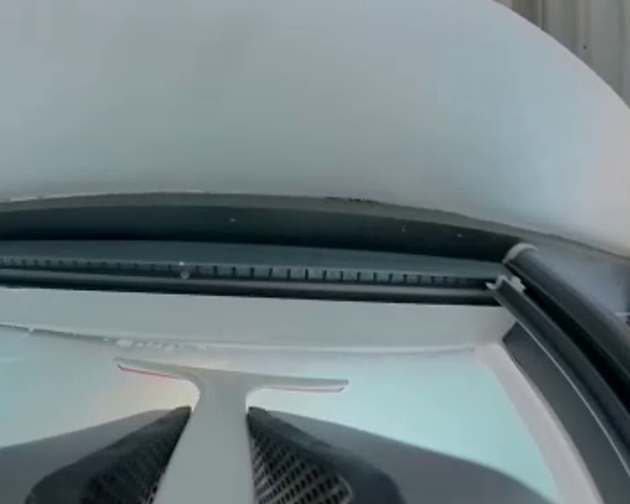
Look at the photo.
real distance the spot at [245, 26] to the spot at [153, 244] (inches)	8
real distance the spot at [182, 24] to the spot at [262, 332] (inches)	11
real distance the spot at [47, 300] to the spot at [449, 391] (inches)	15
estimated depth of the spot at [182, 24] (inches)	7
